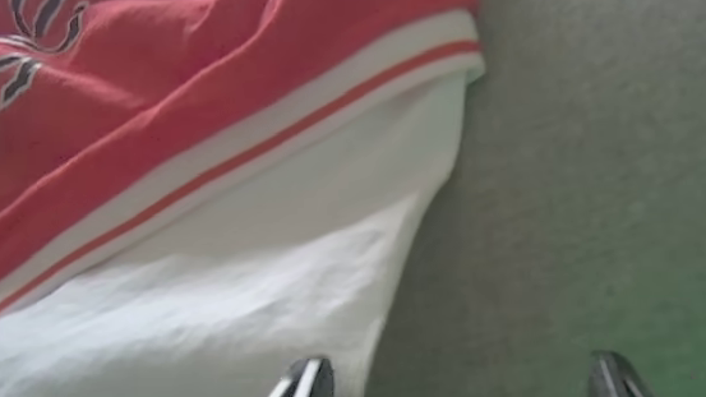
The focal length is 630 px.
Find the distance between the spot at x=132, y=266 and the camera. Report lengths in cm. 17.8 centimeters
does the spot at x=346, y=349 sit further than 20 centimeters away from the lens no
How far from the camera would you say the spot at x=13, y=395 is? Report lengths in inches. 5.5 inches
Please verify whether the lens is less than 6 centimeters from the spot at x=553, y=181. no
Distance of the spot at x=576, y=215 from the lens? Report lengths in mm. 130 millimeters
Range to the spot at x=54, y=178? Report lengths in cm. 20.3 centimeters
